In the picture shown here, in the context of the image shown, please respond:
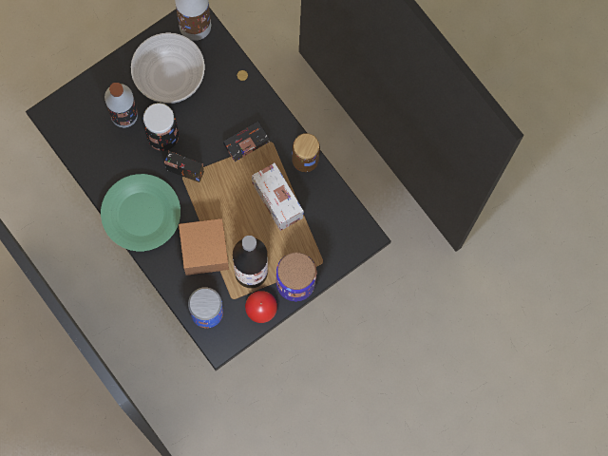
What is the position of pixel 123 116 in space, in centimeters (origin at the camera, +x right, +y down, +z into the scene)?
(-41.1, -25.5, 338.8)

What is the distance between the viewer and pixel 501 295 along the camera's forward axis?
4.36m

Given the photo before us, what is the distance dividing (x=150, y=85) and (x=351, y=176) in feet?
3.58

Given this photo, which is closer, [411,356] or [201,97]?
[201,97]

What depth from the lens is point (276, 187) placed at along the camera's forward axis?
336.5 cm

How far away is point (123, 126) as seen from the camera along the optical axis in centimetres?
346.2

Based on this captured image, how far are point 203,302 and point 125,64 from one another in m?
0.63

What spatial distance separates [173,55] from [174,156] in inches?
10.84

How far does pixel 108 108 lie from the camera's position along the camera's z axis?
11.048 ft

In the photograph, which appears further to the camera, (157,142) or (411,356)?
(411,356)

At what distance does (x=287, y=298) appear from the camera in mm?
3362

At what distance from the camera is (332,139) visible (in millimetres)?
4460

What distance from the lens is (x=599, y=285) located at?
4.37 metres

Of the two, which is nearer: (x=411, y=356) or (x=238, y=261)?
(x=238, y=261)

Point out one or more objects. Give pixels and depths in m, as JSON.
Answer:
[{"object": "jar", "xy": [306, 152], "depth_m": 3.338}]

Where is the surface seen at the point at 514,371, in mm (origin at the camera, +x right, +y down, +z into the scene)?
(611, 418, 4306)

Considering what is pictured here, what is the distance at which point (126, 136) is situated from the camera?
346.3cm

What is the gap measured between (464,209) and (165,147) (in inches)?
37.94
